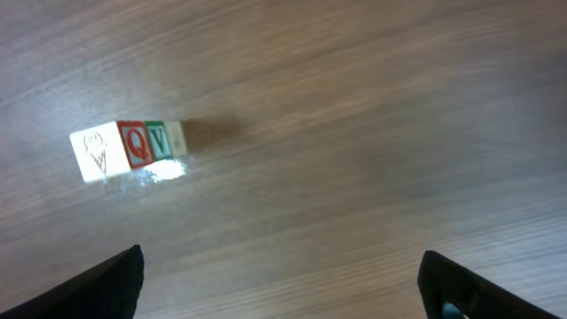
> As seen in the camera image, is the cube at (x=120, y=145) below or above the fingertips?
The cube at (x=120, y=145) appears above the fingertips in the camera image.
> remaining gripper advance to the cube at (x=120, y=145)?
Roughly 7.5 cm.
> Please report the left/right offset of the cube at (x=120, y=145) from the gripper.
Looks like 8.9 cm to the left.
